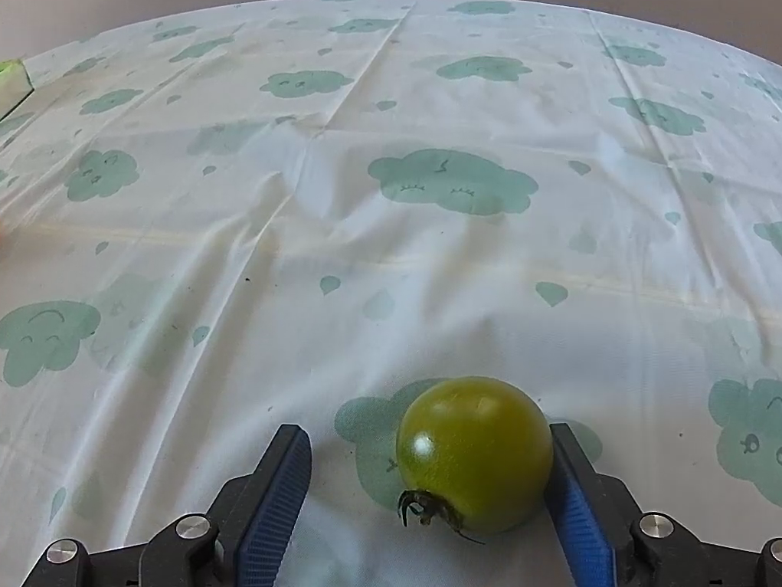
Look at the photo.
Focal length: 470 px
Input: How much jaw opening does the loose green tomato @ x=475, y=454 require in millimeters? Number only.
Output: 37
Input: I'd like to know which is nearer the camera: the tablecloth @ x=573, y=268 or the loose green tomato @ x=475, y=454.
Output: loose green tomato
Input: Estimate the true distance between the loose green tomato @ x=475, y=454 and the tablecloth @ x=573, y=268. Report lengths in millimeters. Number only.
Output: 96
